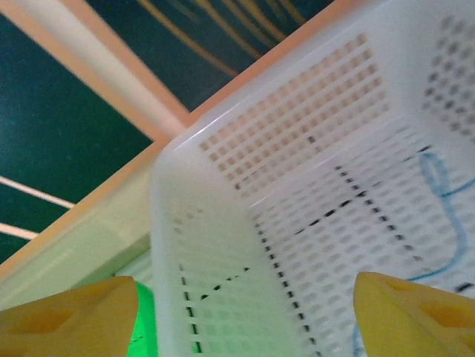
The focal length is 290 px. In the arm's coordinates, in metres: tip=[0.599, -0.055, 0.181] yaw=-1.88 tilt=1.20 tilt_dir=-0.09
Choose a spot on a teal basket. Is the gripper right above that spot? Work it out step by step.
Teal basket: pixel (147, 338)
Where the gripper would land: (358, 356)
Error right in the picture ≈ -0.109 m
Error up in the picture ≈ 0.008 m
Picture right, in the arm's axes = (cos(yaw), sin(yaw)) = (cos(-1.88), sin(-1.88)) = (-0.304, -0.953)
Picture up, in the arm's axes = (-sin(yaw), cos(yaw)) = (0.953, -0.304)
Move = error right × picture right + error up × picture up = -0.109 × (-0.304, -0.953) + 0.008 × (0.953, -0.304) = (0.041, 0.101) m
New position = tip + move = (0.599, -0.055) + (0.041, 0.101) = (0.640, 0.046) m
Length of the move = √(0.041² + 0.101²) = 0.109 m
Lined up (within 0.02 m)? 0.109 ≥ 0.02, so no
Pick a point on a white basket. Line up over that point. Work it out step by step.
White basket: pixel (295, 190)
Where the gripper would land: (358, 356)
Error right in the picture ≈ -0.020 m
Error up in the picture ≈ 0.141 m
Picture right, in the arm's axes = (cos(yaw), sin(yaw)) = (cos(-1.88), sin(-1.88)) = (-0.304, -0.953)
Picture up, in the arm's axes = (-sin(yaw), cos(yaw)) = (0.953, -0.304)
Move = error right × picture right + error up × picture up = -0.020 × (-0.304, -0.953) + 0.141 × (0.953, -0.304) = (0.140, -0.024) m
New position = tip + move = (0.599, -0.055) + (0.140, -0.024) = (0.739, -0.079) m
Length of the move = √(0.140² + (-0.024)²) = 0.142 m
Lined up already (within 0.02 m)? 0.142 ≥ 0.02, so no
